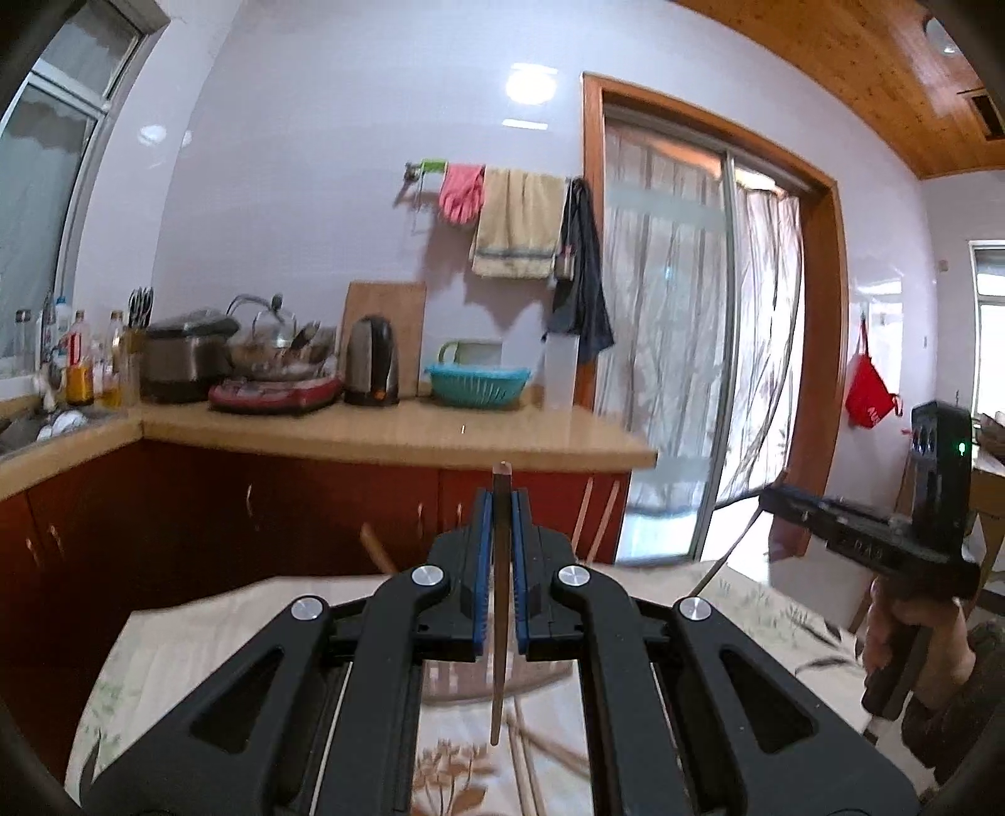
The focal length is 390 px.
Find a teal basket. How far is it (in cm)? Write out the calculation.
Position in the image: (469, 386)
Edges: (431, 383), (523, 389)
Size in the image = sqrt((523 - 431)^2 + (389 - 383)^2) = 92 px
Actual size: about 23.5 cm
Depth = focal length * actual size / size in the image = 390 * 23.5 / 92 = 99.6 cm
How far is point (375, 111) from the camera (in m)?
1.024
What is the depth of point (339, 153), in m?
1.040
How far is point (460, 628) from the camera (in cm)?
6.7
